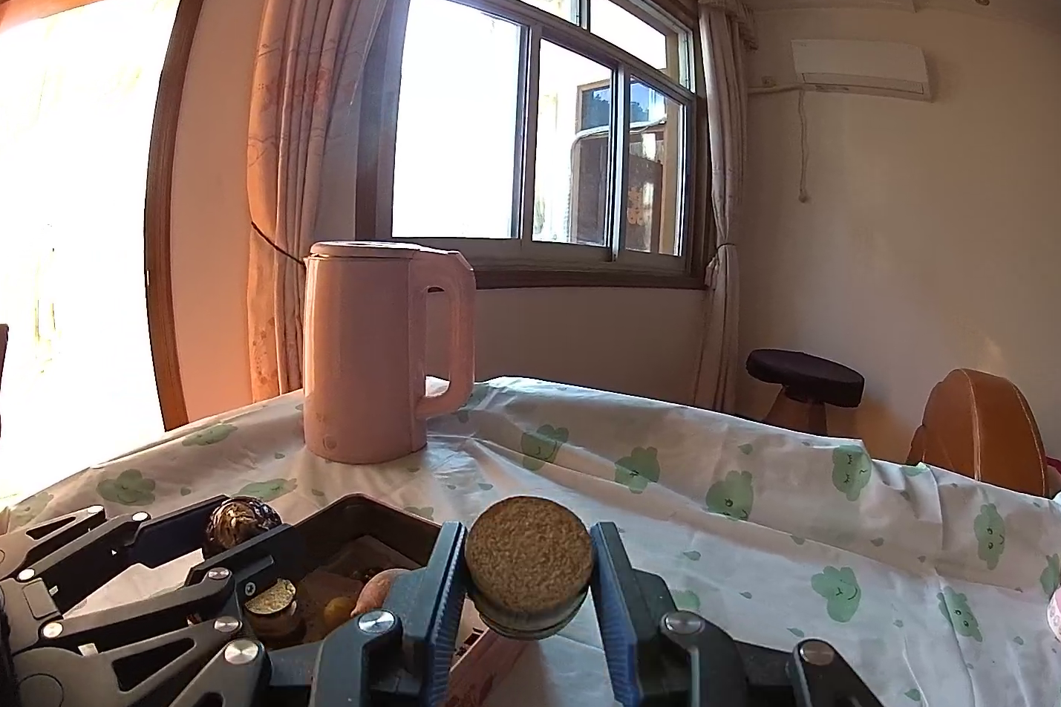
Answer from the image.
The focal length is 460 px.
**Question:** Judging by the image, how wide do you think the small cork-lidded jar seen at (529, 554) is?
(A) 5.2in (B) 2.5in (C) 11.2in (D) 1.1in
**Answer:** (D)

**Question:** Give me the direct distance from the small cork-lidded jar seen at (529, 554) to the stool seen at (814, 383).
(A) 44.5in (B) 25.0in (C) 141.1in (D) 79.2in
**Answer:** (D)

